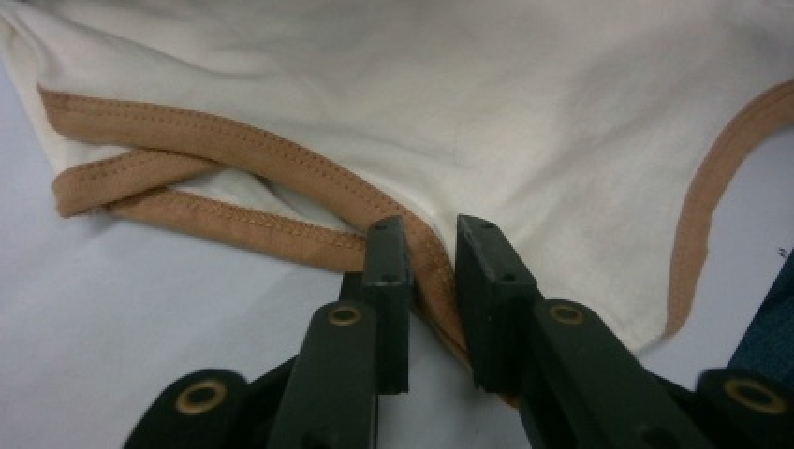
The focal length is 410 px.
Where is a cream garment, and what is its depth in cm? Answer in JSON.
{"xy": [261, 124], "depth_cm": 11.8}
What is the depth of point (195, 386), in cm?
5.7
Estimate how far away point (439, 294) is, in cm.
9.1
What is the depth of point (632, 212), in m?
0.110
